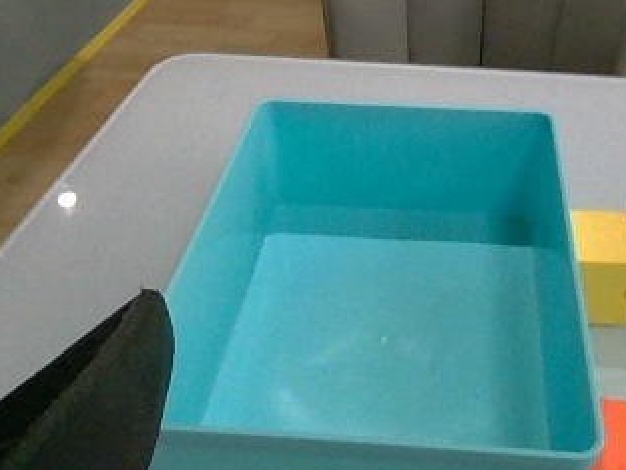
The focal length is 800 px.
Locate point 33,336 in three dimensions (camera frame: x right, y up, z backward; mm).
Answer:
(-200, -71, -617)

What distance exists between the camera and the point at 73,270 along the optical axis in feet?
2.215

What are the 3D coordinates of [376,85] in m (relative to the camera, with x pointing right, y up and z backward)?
(0.075, 0.176, -0.927)

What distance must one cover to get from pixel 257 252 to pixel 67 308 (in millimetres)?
148

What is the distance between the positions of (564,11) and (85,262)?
25.73 inches

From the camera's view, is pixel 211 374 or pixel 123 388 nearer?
pixel 123 388

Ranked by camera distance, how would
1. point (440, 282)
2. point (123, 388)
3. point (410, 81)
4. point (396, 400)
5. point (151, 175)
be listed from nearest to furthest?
1. point (123, 388)
2. point (396, 400)
3. point (440, 282)
4. point (151, 175)
5. point (410, 81)

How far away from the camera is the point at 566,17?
971mm

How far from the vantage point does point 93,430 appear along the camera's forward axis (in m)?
0.086

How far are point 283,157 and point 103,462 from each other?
0.605 m

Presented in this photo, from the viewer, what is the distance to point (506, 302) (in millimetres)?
601

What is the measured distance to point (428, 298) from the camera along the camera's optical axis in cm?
61.0

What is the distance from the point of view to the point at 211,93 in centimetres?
92.3

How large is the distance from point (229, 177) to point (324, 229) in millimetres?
128

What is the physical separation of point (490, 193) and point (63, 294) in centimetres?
35.2

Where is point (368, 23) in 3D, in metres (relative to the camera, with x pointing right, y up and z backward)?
(0.071, 0.273, -1.012)

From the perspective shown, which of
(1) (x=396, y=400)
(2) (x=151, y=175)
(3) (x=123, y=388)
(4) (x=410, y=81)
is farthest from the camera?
(4) (x=410, y=81)

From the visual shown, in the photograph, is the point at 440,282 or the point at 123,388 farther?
the point at 440,282

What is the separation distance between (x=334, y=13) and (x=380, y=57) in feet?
0.282

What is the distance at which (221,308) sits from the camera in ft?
1.874

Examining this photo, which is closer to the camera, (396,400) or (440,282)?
(396,400)

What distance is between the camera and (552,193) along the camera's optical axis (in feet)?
1.867

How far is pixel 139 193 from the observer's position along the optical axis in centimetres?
75.7
